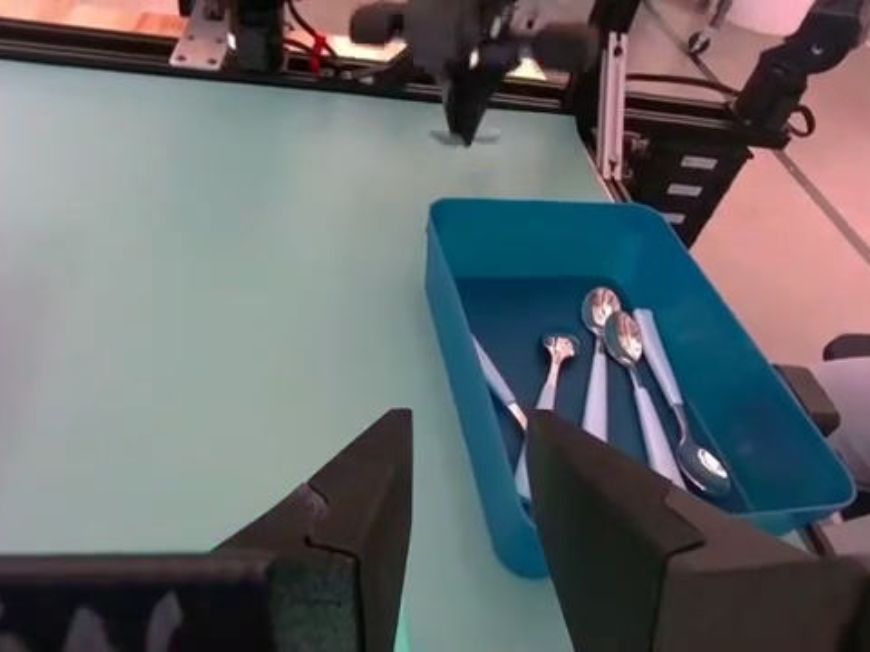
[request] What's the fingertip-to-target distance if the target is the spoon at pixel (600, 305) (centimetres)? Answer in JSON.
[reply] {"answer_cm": 37.6}
